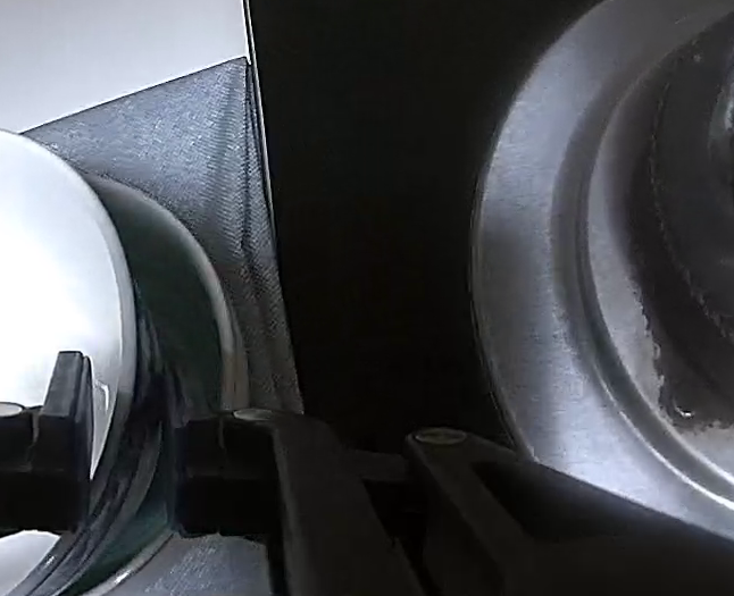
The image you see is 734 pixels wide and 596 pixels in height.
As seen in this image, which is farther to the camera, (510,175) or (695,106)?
(510,175)

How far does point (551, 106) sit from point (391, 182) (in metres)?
0.054

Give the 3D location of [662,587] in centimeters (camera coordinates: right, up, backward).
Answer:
(2.7, -2.5, -6.8)

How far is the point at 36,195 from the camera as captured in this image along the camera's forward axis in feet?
0.513

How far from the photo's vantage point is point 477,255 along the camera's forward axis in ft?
0.768

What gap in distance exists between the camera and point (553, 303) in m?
0.222

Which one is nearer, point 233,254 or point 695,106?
point 695,106

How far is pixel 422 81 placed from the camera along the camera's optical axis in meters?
0.264

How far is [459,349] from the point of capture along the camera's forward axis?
0.226 m

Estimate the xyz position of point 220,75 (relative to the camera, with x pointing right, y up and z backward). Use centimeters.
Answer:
(-4.8, 7.5, -27.5)

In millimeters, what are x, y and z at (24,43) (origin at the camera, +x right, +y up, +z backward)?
(-139, 104, -316)

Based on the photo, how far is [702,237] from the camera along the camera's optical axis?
0.609 ft

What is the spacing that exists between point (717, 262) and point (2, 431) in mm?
154

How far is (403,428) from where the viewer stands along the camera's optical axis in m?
0.219

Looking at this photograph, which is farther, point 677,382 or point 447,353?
point 447,353

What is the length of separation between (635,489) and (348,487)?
0.134m

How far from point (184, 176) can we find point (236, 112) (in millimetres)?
27

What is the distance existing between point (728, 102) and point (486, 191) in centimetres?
7.5

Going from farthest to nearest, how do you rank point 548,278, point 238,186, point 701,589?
point 238,186 > point 548,278 > point 701,589

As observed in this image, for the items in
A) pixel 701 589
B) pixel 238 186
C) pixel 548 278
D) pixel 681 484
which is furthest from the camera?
pixel 238 186

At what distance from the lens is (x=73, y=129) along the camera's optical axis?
278 millimetres

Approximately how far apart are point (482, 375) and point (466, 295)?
0.023m

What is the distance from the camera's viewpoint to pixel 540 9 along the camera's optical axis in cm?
26.7
